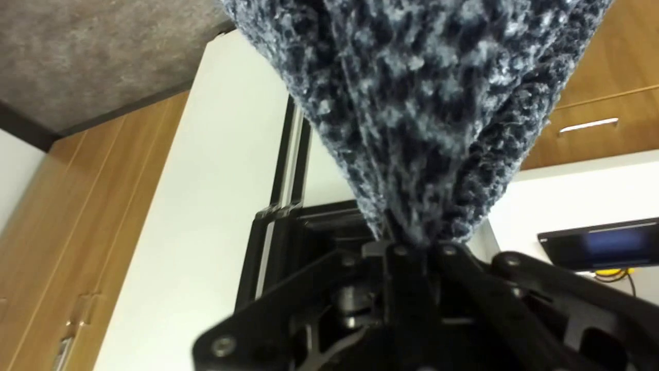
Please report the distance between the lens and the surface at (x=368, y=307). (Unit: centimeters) About 12.5 centimeters.
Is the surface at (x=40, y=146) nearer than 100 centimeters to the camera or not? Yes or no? No.
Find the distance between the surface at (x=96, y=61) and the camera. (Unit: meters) About 1.797 meters.
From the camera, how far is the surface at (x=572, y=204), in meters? About 0.713 meters.
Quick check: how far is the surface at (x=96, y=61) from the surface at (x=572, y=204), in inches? About 79.1 inches.
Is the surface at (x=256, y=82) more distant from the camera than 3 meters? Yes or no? No.
